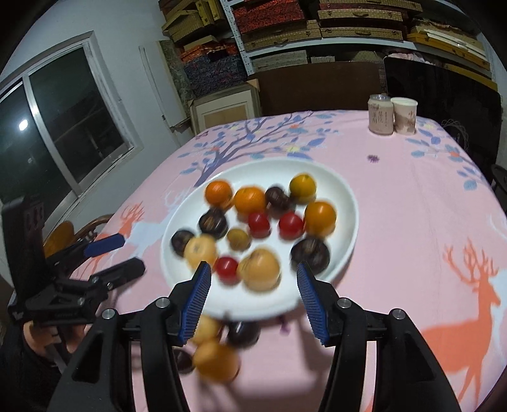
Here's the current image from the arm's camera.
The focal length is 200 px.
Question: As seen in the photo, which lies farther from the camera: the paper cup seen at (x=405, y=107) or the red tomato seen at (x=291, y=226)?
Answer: the paper cup

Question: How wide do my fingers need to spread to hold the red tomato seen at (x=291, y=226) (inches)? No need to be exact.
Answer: approx. 1 inch

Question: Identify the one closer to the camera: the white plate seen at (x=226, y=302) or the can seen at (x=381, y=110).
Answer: the white plate

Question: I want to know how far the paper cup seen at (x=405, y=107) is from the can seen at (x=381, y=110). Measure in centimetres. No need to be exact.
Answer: approx. 7 centimetres

